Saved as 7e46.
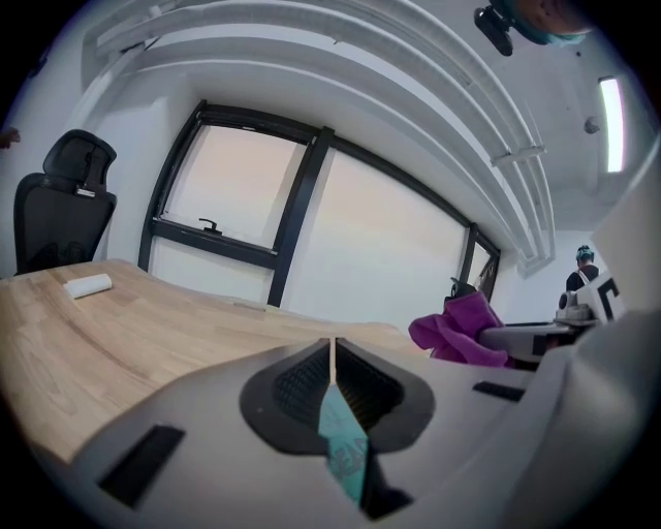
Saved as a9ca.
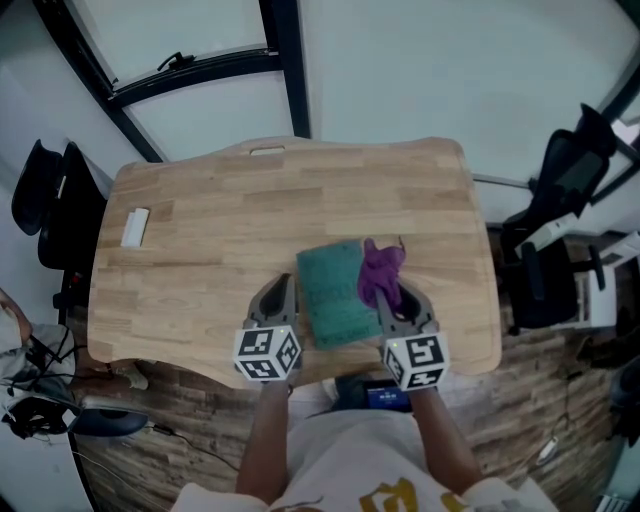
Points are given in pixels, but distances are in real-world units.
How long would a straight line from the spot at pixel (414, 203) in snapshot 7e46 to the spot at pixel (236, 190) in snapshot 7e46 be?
127.8 centimetres
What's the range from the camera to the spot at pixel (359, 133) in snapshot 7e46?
79.1 centimetres
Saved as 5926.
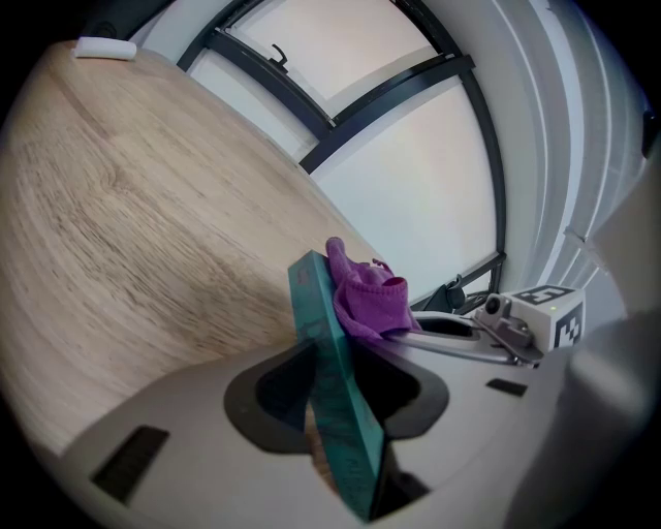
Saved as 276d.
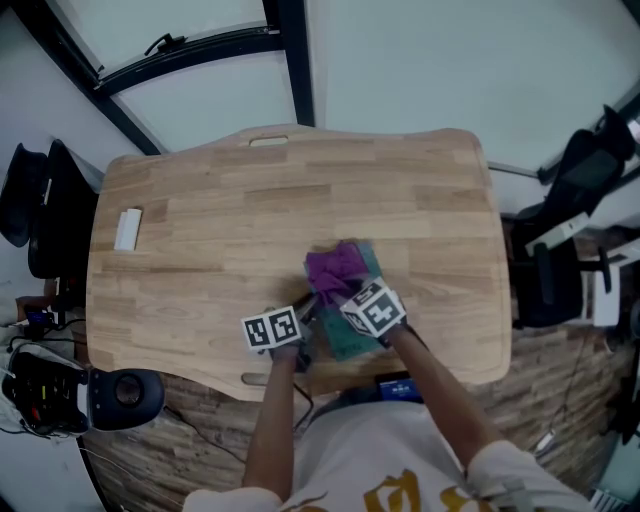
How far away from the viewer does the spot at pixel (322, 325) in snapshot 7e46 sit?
54.7 centimetres
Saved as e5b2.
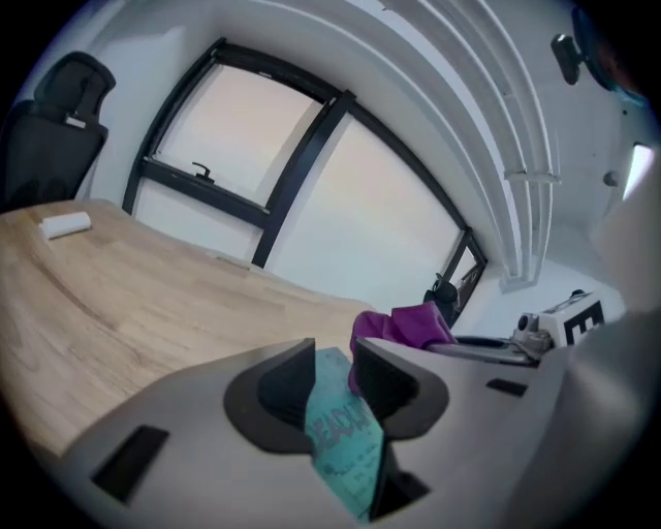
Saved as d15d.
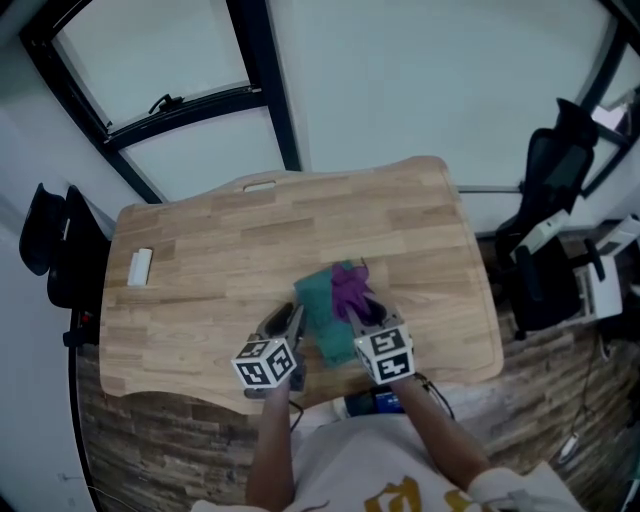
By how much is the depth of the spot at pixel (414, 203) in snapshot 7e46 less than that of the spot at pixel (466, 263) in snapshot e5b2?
52.3 centimetres
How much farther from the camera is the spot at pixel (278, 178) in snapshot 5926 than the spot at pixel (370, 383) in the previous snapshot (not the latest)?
17.2 centimetres
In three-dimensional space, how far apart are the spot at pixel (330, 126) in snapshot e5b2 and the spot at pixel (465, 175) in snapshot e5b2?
94.0 centimetres
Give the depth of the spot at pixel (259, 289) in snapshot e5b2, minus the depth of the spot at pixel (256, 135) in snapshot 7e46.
-32.0 centimetres
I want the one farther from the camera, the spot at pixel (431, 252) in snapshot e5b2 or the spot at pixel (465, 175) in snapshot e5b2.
the spot at pixel (431, 252) in snapshot e5b2
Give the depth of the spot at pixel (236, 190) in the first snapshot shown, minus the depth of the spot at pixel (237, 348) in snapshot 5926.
69.0 centimetres
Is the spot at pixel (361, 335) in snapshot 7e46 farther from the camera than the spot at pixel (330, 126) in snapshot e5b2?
nope
